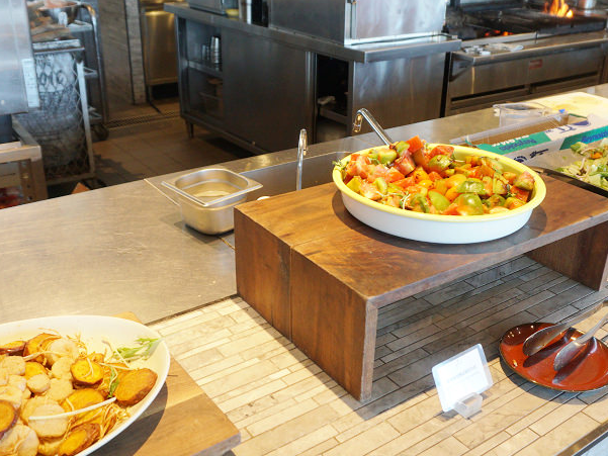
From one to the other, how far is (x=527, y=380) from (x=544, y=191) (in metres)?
0.33

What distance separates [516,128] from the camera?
2224mm

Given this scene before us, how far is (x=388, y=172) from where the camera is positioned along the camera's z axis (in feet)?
4.10

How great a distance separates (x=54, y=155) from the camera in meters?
4.04

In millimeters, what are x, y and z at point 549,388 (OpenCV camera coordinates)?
(415, 271, 1103)

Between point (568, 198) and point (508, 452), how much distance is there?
556 millimetres

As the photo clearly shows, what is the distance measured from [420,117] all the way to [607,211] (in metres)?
2.81

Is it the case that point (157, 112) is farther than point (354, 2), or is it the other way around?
point (157, 112)

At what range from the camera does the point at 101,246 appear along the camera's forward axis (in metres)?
1.55

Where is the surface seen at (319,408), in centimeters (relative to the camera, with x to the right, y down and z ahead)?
(2, 29, 104)

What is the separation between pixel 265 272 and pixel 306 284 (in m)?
0.14

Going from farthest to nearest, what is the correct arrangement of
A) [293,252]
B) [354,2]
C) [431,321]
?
[354,2], [431,321], [293,252]

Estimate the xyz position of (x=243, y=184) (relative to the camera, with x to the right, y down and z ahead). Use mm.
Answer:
(-154, -111, 1688)

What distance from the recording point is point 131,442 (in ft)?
2.97

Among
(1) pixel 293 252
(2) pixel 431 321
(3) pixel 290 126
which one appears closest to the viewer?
(1) pixel 293 252

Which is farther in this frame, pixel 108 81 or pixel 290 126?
pixel 108 81

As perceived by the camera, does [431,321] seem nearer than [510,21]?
Yes

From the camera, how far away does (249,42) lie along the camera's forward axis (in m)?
4.32

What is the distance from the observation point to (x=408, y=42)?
3791mm

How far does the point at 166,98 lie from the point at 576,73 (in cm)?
379

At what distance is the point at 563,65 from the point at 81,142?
130 inches

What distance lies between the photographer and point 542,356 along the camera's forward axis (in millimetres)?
1158

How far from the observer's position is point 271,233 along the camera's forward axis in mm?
1146
